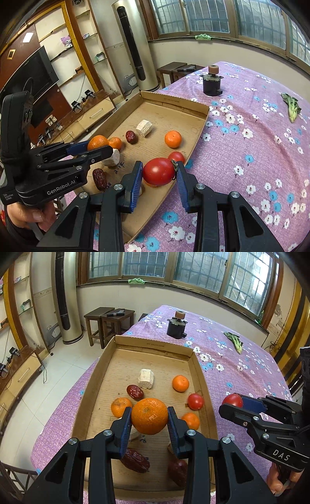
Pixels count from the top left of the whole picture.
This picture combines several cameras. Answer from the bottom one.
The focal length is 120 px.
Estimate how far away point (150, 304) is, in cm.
123.0
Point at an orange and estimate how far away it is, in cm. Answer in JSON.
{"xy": [149, 416], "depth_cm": 10.0}
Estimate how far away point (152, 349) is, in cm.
29.2
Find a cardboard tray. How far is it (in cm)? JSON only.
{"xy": [155, 343], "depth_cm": 27.8}
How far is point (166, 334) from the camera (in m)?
0.393
